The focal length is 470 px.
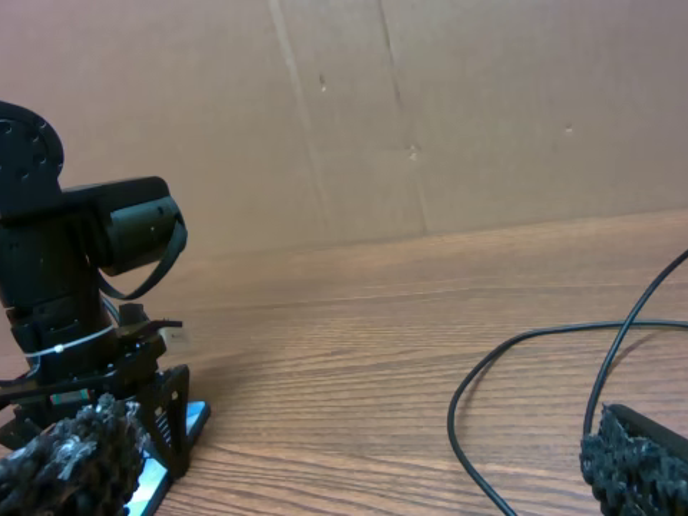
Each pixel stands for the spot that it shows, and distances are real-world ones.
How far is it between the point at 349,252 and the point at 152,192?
1.136 feet

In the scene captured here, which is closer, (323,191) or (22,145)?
(22,145)

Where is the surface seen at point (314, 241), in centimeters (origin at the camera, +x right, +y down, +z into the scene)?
(-4.5, -2.6, 73.0)

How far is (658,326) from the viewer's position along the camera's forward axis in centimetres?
36.2

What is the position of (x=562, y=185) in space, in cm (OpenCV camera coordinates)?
(27.2, -9.0, 56.0)

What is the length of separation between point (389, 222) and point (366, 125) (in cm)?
14.1

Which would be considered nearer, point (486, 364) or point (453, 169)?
point (486, 364)

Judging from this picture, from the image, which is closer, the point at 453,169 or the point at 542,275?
the point at 542,275

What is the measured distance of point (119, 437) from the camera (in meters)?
0.087

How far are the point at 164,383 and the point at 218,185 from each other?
0.453 meters

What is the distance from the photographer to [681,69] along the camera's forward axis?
1.525 ft

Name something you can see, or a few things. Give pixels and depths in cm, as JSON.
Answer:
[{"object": "cardboard wall", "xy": [490, 113], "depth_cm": 55.6}]

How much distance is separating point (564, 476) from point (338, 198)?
485mm

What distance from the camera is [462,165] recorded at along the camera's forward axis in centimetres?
59.6

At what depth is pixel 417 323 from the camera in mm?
466

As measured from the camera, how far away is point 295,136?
2.181 feet

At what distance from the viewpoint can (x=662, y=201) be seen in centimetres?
52.6

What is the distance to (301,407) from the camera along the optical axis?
402 millimetres
